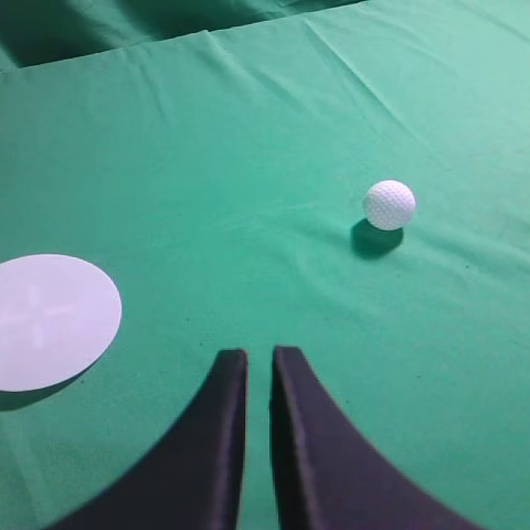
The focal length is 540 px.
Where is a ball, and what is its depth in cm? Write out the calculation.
Location: (390, 201)
Edges: (381, 229), (397, 181)
Apparent size = sqrt((397 - 381)^2 + (229 - 181)^2) = 51 px
True size ≈ 4.0 cm
Depth = focal length * true size / apparent size = 540 * 4.0 / 51 = 42.4 cm
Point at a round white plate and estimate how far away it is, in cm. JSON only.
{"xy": [36, 317], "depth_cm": 39.3}
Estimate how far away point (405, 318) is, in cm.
38.5
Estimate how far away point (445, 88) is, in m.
0.589
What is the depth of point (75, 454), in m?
0.329
